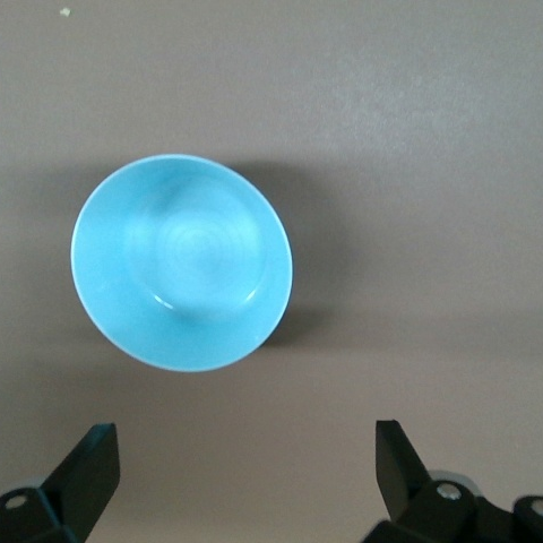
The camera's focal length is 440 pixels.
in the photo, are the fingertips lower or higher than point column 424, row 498 higher
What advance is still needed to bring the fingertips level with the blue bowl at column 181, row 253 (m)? 0.128 metres
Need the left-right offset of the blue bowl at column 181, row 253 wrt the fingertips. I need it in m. left 0.050 metres
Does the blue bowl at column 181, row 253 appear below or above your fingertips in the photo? above
